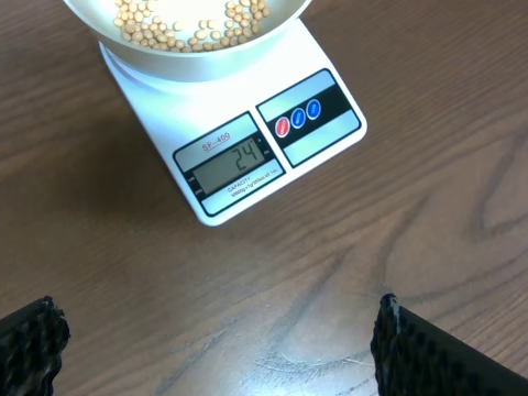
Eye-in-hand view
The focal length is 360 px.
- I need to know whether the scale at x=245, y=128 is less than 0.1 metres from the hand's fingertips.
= No
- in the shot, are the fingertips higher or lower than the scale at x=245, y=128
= Lower
